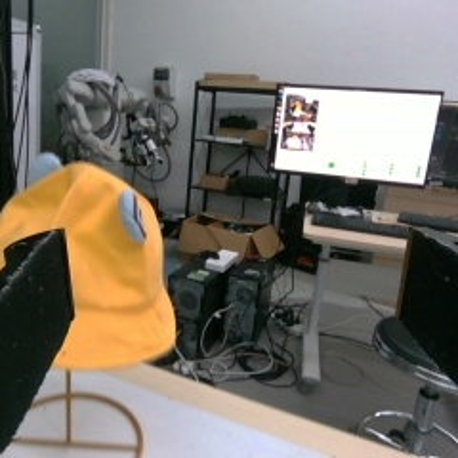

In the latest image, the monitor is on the right.
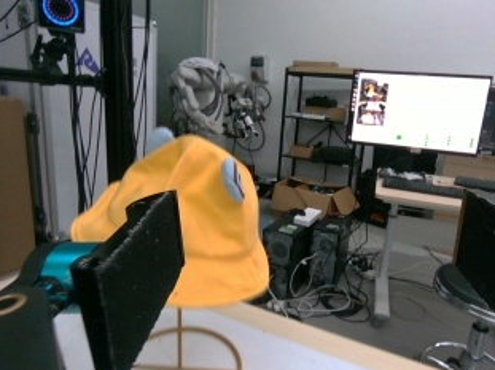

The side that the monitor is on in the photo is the right.
